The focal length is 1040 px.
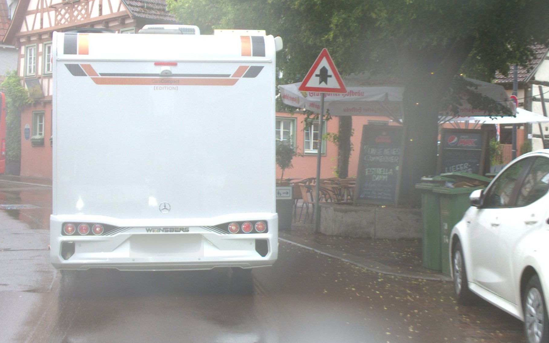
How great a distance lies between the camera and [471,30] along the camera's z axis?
15.1m

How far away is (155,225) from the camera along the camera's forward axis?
9.96 metres

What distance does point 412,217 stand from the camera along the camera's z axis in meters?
16.1

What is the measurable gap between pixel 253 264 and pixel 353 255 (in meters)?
3.96

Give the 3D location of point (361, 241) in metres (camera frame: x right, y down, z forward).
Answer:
(1.35, 1.08, 16.20)

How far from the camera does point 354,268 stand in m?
12.8

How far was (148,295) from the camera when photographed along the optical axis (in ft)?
32.7

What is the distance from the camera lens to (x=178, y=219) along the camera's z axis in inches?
395

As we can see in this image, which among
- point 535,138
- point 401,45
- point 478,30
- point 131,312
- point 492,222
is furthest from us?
point 535,138

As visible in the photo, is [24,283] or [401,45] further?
[401,45]

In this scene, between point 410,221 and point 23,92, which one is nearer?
point 410,221

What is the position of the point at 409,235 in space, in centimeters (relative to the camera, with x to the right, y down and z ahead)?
(210, 98, 1619)

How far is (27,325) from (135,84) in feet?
8.01

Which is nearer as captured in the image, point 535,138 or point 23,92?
point 23,92

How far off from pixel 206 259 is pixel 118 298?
0.91 meters

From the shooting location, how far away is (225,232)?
1000cm

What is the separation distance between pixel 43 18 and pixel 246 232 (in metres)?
30.7

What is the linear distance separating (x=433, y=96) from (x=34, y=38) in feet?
84.9

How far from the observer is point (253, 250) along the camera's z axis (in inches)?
399

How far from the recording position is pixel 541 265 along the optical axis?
7.27 m

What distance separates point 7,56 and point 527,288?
43.0 meters

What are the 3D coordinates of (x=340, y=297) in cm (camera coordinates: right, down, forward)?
(66, 126, 1053)

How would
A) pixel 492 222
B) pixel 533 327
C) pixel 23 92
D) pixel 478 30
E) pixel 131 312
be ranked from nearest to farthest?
pixel 533 327, pixel 492 222, pixel 131 312, pixel 478 30, pixel 23 92
